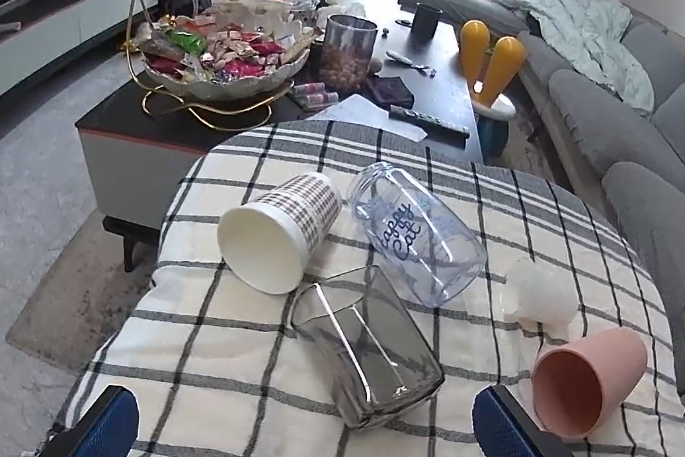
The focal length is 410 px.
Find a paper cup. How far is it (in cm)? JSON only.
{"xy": [268, 238], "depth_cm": 27.9}
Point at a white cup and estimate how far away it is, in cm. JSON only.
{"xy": [539, 294], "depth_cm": 30.1}
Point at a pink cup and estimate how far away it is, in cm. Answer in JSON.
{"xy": [580, 381], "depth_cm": 27.0}
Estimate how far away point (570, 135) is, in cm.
119.6
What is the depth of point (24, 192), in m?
1.027
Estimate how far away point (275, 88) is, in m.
0.572
